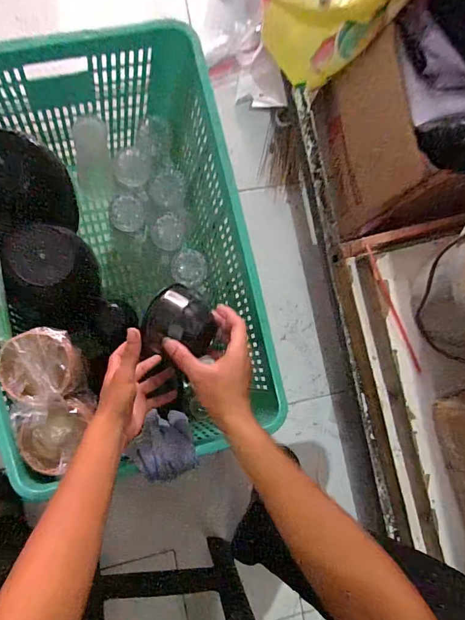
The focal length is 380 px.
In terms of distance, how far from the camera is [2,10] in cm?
85.6

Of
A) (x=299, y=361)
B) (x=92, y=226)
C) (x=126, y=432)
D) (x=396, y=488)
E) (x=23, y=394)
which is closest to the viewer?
(x=126, y=432)

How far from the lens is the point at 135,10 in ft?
3.10

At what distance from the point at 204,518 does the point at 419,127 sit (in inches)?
32.88

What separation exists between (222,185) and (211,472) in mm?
604

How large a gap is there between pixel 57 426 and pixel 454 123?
770mm

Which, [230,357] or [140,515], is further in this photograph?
[140,515]

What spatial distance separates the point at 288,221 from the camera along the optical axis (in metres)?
0.95

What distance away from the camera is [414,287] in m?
0.74

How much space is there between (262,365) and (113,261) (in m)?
0.43

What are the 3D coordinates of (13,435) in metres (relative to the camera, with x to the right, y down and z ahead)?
(-0.304, 0.176, 0.459)

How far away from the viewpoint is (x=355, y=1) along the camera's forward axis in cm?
71.9

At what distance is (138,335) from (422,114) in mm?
586

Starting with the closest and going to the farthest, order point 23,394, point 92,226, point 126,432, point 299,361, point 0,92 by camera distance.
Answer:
point 126,432
point 23,394
point 0,92
point 92,226
point 299,361

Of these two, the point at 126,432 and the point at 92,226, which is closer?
the point at 126,432

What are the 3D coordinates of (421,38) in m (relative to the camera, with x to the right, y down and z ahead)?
(0.283, -0.406, 0.752)

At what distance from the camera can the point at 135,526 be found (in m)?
0.74

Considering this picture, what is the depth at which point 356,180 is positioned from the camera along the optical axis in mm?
878

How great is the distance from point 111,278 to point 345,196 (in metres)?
0.53

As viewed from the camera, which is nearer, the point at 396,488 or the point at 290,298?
the point at 396,488

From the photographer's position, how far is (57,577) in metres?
0.26

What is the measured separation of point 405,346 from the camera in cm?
72.3

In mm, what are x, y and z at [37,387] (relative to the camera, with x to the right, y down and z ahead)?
(-277, 113, 487)
